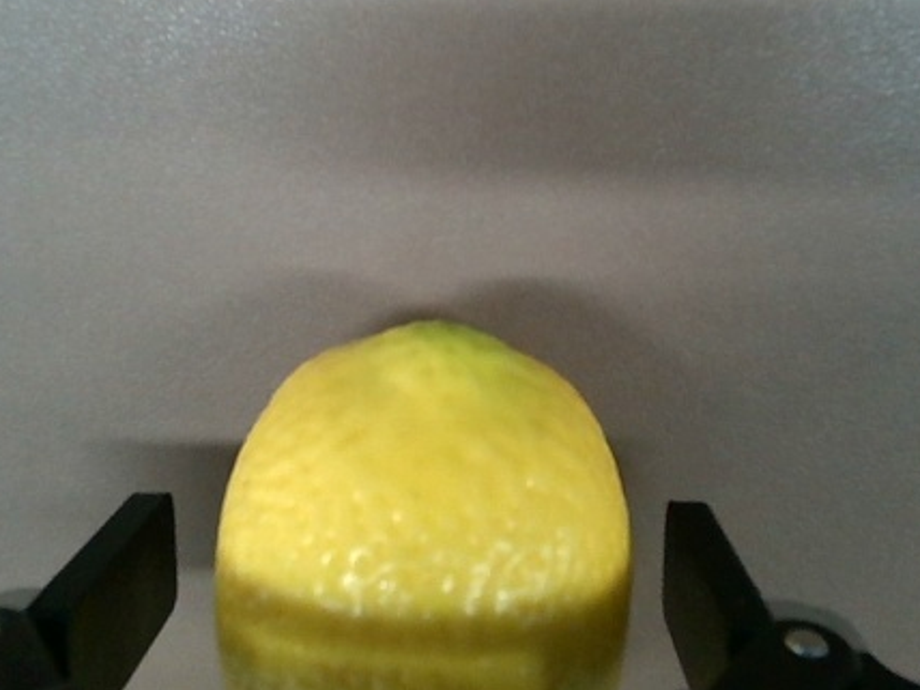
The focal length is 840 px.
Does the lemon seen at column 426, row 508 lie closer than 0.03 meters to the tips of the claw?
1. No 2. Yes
1. No
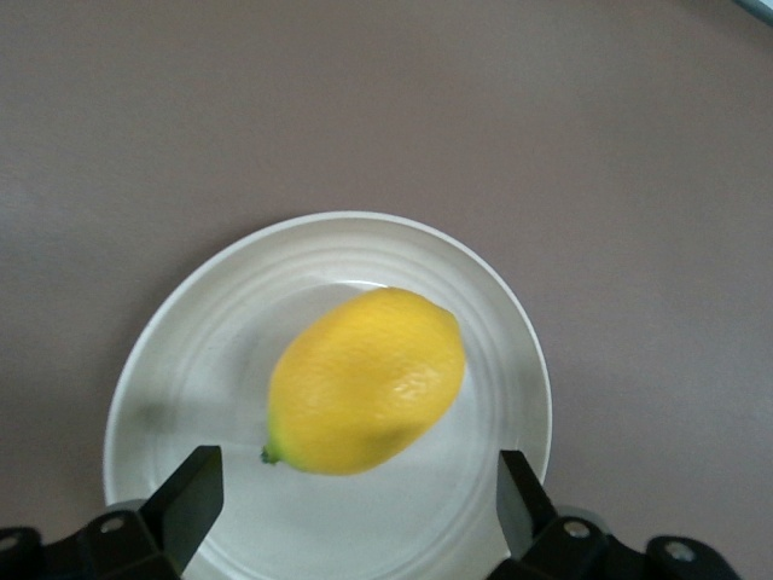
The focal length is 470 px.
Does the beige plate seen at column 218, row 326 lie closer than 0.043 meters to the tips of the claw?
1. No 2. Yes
1. No
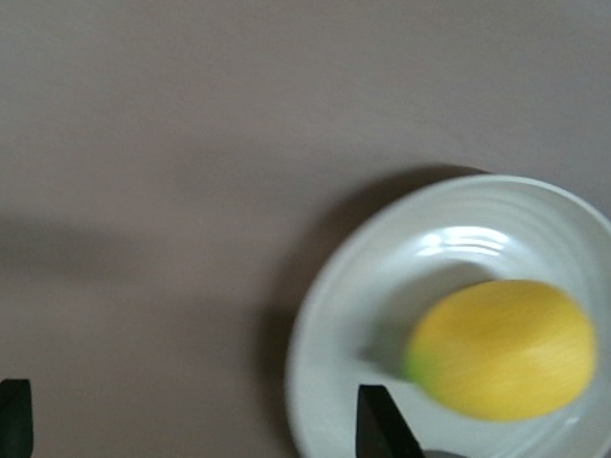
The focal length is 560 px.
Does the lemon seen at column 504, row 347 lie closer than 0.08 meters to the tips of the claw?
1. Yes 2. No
2. No
